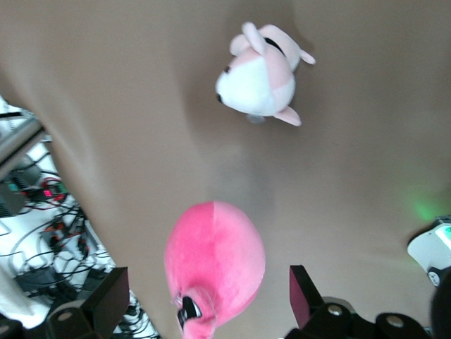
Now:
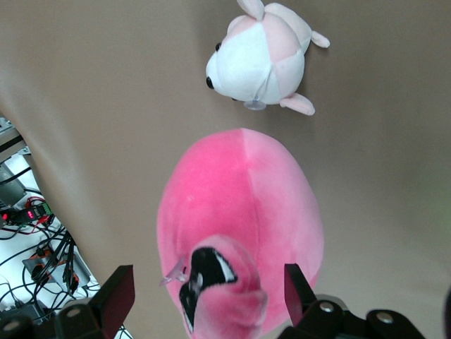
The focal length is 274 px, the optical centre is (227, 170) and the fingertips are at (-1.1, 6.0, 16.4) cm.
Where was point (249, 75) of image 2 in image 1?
[252, 98]
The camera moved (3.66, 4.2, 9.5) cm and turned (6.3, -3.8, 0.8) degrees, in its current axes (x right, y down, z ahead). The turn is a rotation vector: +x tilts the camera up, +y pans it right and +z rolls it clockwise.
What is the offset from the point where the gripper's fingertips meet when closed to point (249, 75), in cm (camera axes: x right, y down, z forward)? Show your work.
In image 1: (252, 98)
Lens distortion: small
With the camera's turn undone = (252, 98) rotated by (-6.3, 3.8, -0.8) degrees = (269, 129)
Parallax in y = 129 − 75 = 54 px
Pixels from centre = 129 − 170 = -41 px
Depth = (focal length × move down − pixels from centre × move ahead) / parallax = (274 × 4.2 − (-41) × 9.5) / 54 = (1150.8 − (-389.5)) / 54 = 1540.3 / 54 = 28.5 cm
Right of the camera = (x − centre x) × depth / focal length = (249 − 227) × 28.5 / 274 = 2.3 cm
Down from the camera = (y − centre y) × depth / focal length = (75 − 170) × 28.5 / 274 = -9.9 cm
Offset = (right, down, depth) − fingertips = (2.3, -9.9, 28.5) − (-1.1, 6.0, 16.4) = (3.4, -15.9, 12.1) cm
Between the fingers? no
